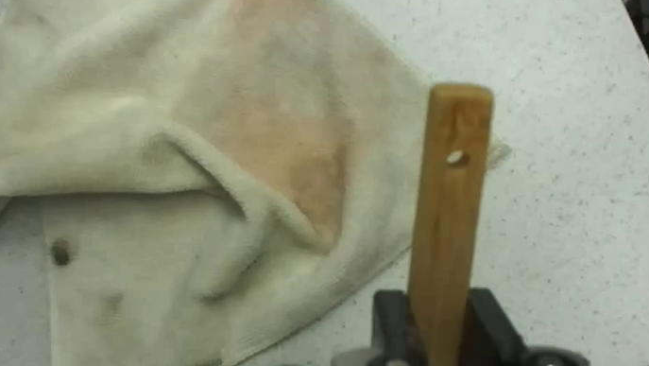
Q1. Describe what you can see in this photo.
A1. A stained, cream-colored cloth lies rumpled on a white speckled surface. In front of it, a flat wooden handle with a small hole near its end stands up from between dark gripper fingers at the bottom of the view.

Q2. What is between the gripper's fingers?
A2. a flat wooden handle

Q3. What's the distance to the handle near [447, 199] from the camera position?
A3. 0.158 m

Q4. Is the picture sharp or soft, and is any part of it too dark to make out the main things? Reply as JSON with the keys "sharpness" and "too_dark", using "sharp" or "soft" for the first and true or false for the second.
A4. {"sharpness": "soft", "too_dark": false}

